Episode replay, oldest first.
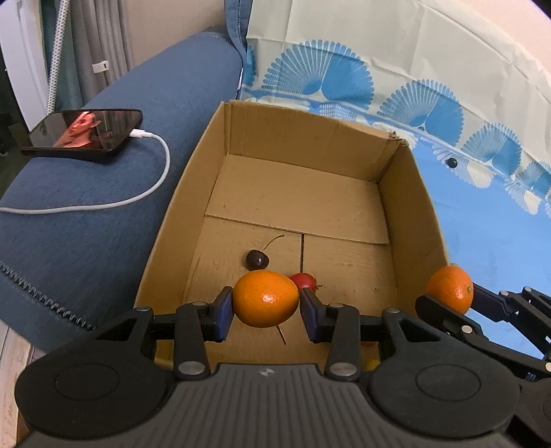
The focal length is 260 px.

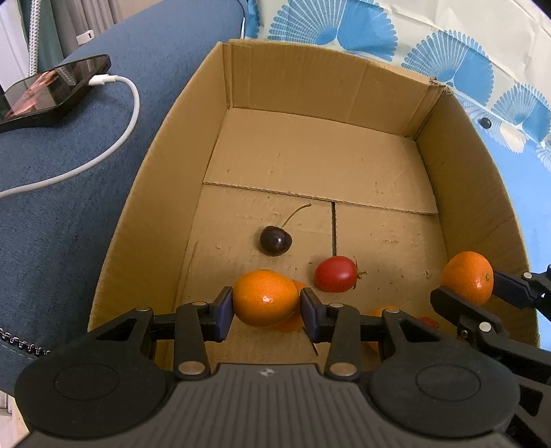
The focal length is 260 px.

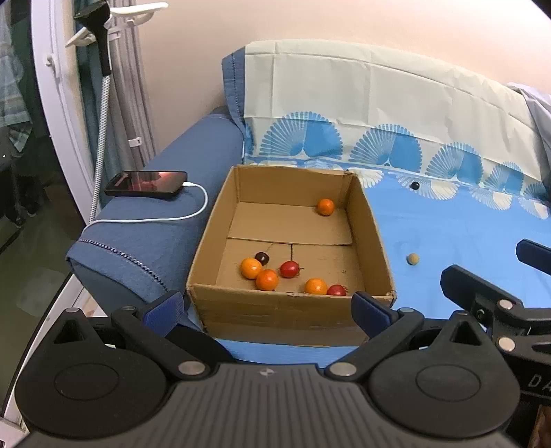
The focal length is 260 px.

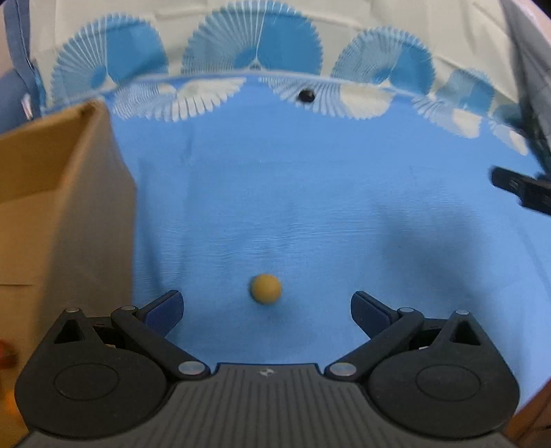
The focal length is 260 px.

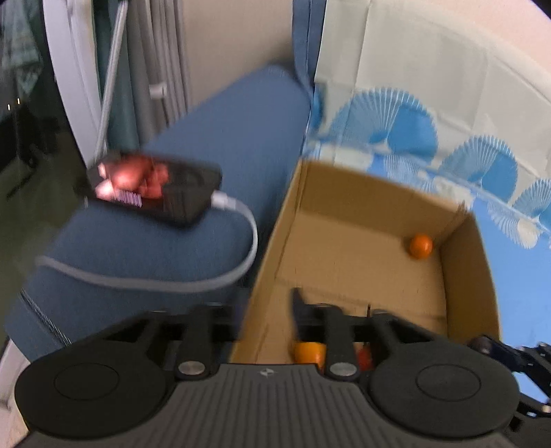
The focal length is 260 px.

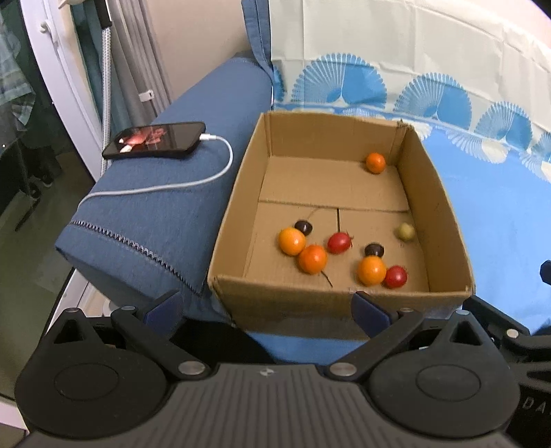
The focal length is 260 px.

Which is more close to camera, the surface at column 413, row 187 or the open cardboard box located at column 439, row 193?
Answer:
the open cardboard box located at column 439, row 193
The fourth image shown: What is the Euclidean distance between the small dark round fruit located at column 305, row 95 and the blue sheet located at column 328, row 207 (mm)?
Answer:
231 mm
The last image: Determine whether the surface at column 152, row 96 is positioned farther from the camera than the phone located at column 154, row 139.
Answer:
yes
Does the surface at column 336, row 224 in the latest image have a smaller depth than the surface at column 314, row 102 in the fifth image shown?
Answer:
yes
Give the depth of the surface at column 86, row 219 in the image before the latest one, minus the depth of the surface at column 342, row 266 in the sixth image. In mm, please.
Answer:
-148 mm
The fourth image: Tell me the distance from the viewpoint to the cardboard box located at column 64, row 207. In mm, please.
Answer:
121 mm
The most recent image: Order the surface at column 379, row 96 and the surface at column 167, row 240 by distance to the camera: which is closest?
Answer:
the surface at column 167, row 240
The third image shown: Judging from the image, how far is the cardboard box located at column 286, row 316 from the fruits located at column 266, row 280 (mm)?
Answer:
92 mm
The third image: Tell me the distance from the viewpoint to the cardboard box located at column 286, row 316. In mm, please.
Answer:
334 mm
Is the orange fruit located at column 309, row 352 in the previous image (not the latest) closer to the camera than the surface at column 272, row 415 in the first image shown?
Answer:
no
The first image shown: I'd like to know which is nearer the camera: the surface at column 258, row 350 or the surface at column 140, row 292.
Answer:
the surface at column 140, row 292
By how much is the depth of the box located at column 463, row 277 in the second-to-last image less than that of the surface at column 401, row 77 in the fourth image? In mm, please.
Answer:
174 mm
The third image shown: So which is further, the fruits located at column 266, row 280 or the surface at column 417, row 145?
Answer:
the surface at column 417, row 145
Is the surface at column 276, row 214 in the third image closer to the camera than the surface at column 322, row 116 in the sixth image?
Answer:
no
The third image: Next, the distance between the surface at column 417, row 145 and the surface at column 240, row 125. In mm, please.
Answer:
604 mm
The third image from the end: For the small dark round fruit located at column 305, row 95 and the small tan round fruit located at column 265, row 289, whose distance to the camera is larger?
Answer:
the small dark round fruit
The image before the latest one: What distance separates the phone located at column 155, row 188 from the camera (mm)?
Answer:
225 mm
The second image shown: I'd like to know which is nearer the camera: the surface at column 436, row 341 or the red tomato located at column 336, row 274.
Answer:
the surface at column 436, row 341
